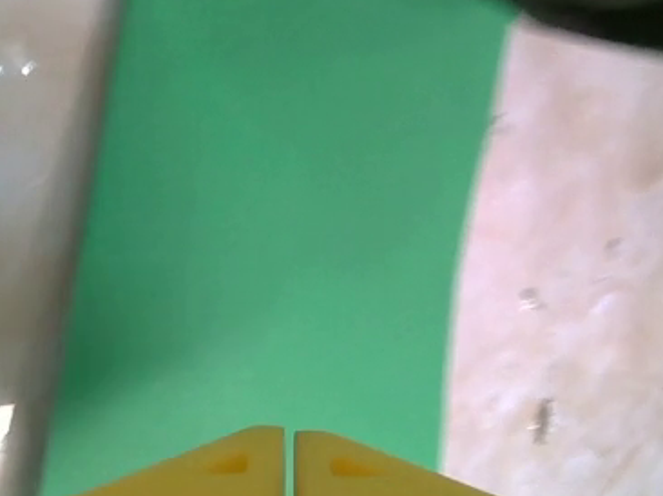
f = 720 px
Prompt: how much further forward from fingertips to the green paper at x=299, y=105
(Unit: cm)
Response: Around 5.5 centimetres to go.

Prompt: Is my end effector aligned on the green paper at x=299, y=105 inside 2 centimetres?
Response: no

